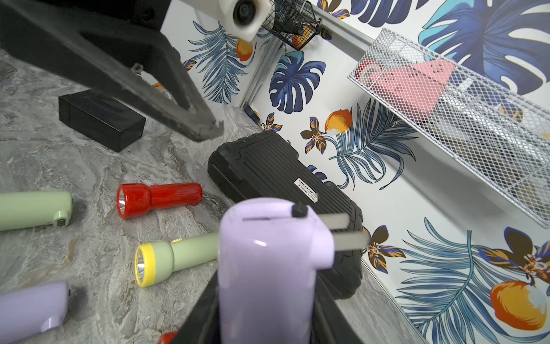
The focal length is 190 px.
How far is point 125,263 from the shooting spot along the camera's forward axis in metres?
0.242

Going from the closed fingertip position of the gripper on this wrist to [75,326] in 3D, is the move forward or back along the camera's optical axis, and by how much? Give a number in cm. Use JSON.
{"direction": "forward", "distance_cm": 9.3}

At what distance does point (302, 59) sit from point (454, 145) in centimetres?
53.6

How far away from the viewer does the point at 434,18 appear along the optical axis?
0.437m

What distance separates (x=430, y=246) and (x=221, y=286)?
0.593m

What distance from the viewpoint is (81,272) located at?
216 mm

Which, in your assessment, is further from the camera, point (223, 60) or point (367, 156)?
point (223, 60)

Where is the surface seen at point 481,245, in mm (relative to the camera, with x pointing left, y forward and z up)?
(-454, 405, -152)

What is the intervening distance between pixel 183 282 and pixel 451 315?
0.598 meters

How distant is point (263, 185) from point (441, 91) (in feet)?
1.222

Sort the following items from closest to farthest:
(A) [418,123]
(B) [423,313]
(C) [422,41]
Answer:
(A) [418,123], (C) [422,41], (B) [423,313]

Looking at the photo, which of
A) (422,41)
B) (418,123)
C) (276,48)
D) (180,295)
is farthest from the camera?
(276,48)

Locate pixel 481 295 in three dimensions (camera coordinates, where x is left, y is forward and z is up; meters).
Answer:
(-0.457, 0.409, -0.253)

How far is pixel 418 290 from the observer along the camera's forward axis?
488 millimetres

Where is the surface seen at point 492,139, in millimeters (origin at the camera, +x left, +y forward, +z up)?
(-375, 318, 45)

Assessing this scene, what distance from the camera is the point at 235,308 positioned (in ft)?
0.215

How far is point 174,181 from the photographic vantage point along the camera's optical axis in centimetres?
36.9

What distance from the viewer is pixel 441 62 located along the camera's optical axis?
1.231 feet

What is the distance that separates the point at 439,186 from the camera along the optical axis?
0.450 meters

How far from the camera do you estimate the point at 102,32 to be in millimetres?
85

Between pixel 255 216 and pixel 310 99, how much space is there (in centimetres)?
68.6

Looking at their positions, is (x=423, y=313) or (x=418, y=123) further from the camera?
(x=423, y=313)

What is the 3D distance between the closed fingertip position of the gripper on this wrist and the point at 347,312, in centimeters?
39.4

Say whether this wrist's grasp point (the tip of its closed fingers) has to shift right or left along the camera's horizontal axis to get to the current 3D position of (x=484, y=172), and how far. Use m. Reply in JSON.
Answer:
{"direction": "right", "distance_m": 0.350}

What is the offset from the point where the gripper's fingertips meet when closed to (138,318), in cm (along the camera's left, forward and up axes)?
(14.4, 12.0, -10.6)

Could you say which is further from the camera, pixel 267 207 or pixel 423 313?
pixel 423 313

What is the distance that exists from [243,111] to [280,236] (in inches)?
31.13
